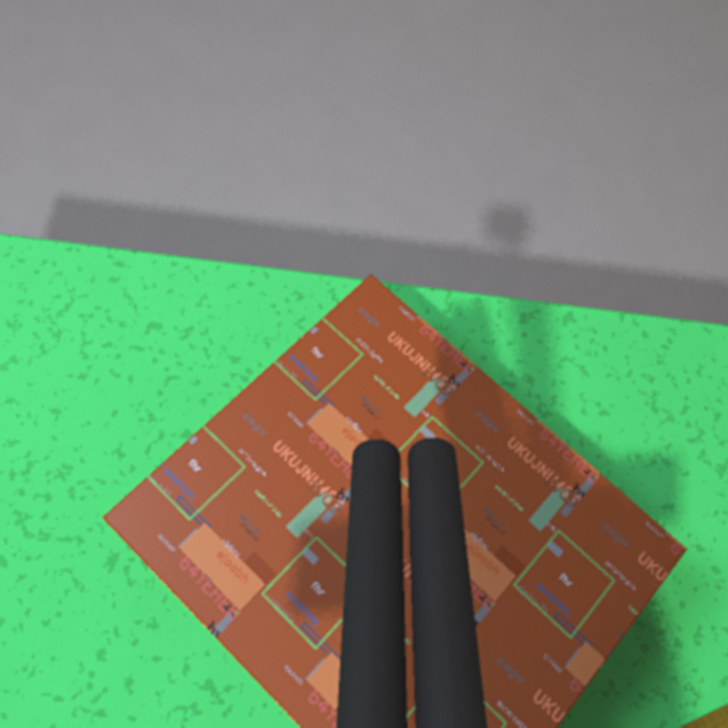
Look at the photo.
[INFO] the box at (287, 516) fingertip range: 12.5 cm
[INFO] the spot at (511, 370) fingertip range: 19.5 cm
